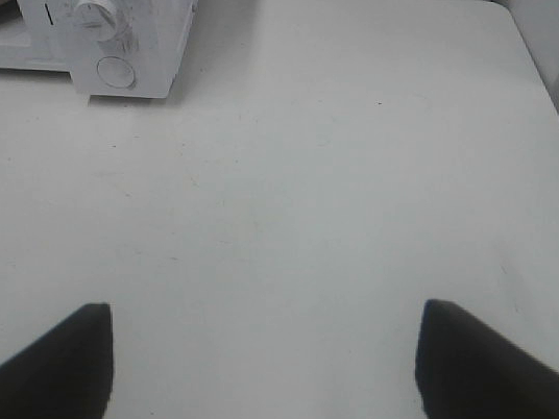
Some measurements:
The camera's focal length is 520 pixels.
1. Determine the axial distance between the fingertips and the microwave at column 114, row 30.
Around 373 mm
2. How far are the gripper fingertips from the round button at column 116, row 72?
Around 436 mm
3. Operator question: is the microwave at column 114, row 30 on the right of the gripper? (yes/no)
No
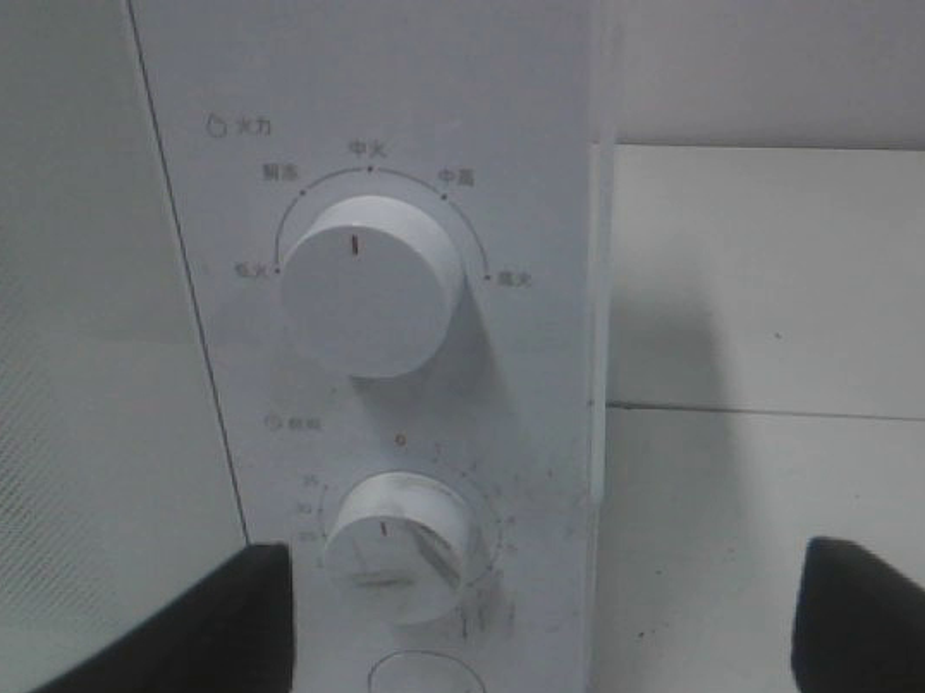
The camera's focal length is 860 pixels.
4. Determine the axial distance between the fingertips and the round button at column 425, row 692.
Around 108 mm
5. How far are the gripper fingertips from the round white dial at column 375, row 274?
Around 86 mm
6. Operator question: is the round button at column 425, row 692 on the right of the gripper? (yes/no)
No
